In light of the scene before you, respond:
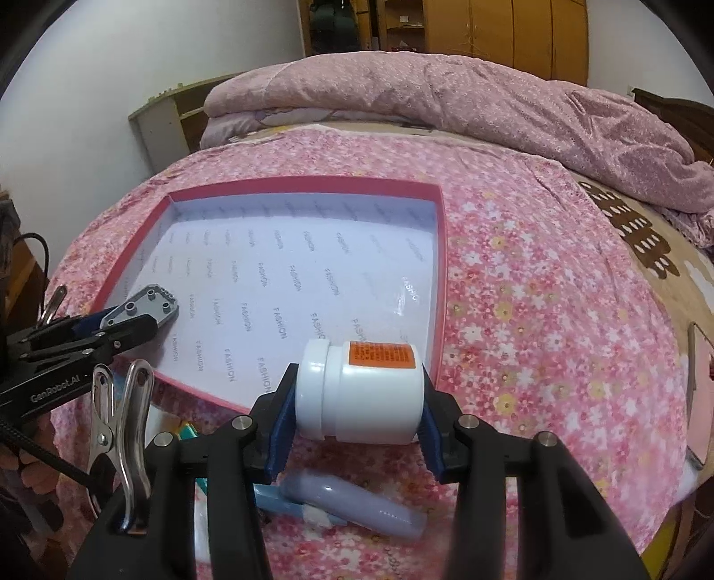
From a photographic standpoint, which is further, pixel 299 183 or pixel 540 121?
pixel 540 121

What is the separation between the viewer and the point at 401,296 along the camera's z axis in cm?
17.4

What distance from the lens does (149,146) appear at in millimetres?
1047

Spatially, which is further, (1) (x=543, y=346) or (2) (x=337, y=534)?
(1) (x=543, y=346)

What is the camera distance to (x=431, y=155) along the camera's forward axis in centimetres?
35.4

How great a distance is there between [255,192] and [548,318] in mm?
255

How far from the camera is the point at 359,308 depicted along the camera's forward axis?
17.2cm

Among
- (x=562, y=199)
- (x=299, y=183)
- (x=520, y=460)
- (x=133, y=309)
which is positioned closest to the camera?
(x=520, y=460)

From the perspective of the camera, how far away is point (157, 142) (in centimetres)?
103.0

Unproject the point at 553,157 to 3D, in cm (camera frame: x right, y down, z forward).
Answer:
(39.6, -28.8, 39.5)

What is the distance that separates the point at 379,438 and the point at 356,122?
683 millimetres

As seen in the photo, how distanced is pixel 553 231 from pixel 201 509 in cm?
35.7

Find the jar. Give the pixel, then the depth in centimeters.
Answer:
(361, 393), 8.8 centimeters

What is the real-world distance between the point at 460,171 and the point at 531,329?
0.246 metres

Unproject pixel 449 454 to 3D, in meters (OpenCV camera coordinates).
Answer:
(0.026, 0.044, 0.065)

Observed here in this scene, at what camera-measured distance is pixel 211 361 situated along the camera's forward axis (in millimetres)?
160

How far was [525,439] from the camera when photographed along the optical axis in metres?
0.068

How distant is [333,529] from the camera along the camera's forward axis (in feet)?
0.339
